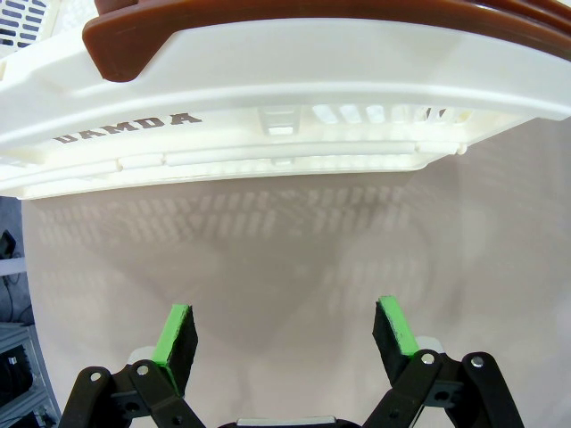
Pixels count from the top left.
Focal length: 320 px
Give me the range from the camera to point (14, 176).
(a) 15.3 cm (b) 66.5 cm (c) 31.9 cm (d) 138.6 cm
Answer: a
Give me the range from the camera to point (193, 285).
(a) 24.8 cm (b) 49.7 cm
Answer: a
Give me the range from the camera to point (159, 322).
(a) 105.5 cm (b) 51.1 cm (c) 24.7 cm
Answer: c
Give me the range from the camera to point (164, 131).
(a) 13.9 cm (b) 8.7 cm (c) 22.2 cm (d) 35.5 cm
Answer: a
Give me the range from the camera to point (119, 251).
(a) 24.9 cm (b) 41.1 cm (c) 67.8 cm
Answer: a
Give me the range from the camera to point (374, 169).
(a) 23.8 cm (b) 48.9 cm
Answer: a
